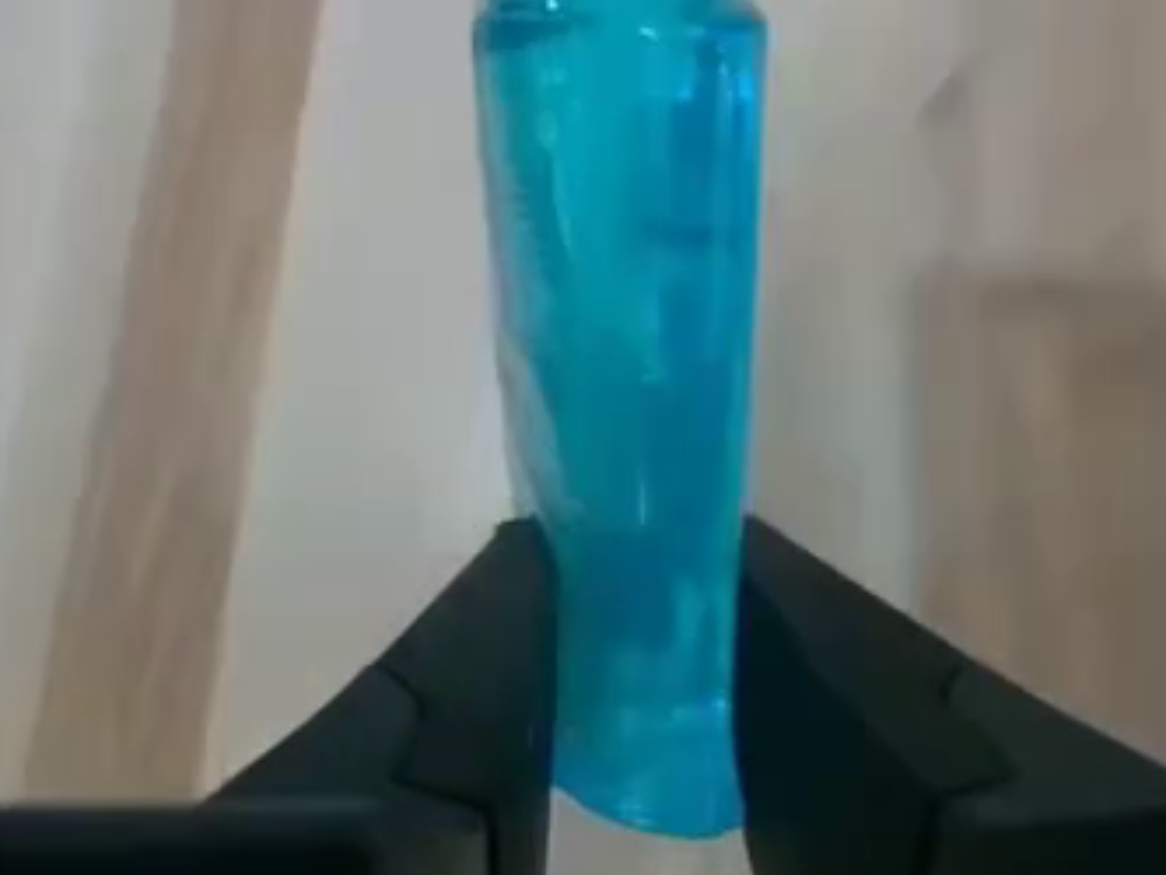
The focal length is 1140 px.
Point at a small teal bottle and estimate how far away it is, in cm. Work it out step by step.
Location: (618, 29)
Endpoints: (498, 274), (754, 274)
Size in pixels = 754 - 498 = 256 px
True size ≈ 1.9 cm
Depth = focal length · true size / size in pixels = 1140 · 1.9 / 256 = 8.5 cm
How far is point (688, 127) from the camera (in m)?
0.08
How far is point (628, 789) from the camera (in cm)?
8.8
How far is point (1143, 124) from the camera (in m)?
0.14
